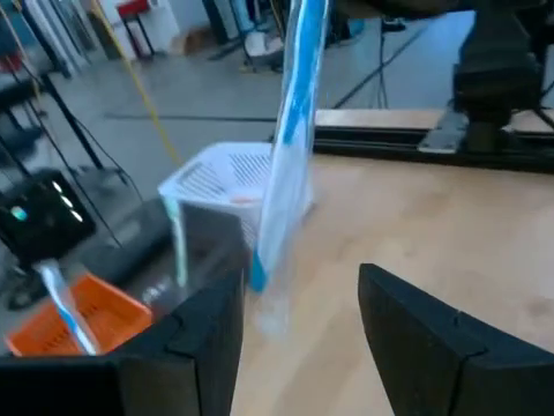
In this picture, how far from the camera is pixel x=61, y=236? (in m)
It's about 2.381 metres away.
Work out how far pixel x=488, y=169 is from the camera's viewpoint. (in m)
0.511 metres or so.
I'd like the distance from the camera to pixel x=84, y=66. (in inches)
Depth: 220.2 inches.
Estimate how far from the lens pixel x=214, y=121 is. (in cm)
Looks like 362.8 centimetres.
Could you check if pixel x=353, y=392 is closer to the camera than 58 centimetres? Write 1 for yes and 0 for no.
1
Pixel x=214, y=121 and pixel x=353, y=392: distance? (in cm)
Around 352.4 centimetres.
